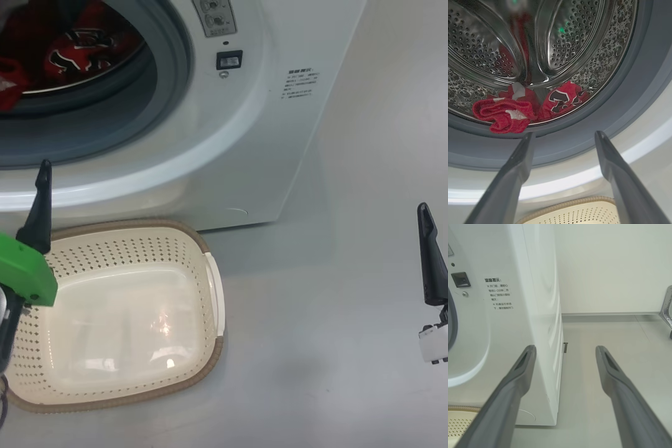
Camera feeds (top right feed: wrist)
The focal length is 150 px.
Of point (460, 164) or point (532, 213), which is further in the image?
point (532, 213)

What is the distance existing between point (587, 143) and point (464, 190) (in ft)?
0.678

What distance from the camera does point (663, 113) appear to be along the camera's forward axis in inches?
8.48

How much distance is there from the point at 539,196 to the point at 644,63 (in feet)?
0.893

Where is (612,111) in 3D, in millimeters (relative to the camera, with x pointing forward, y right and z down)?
(209, 72, -1)

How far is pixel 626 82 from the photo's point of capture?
0.637ft

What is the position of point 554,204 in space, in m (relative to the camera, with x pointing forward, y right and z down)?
(0.317, -0.012, 0.193)

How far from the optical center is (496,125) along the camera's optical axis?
23.9cm

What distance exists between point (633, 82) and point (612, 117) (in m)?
0.053

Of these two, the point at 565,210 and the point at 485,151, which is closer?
the point at 485,151

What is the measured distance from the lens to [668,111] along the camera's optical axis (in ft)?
0.695

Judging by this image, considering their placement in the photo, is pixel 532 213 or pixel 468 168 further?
pixel 532 213

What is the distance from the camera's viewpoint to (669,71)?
0.510ft

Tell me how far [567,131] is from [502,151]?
10.3cm

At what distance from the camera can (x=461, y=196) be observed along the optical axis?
23.5 cm

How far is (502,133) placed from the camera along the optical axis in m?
0.244

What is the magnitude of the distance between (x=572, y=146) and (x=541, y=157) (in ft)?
0.175

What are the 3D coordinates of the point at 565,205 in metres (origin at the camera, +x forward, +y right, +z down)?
(0.317, 0.012, 0.194)

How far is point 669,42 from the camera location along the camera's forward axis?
14.0cm

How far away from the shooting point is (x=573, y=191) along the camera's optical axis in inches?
11.59
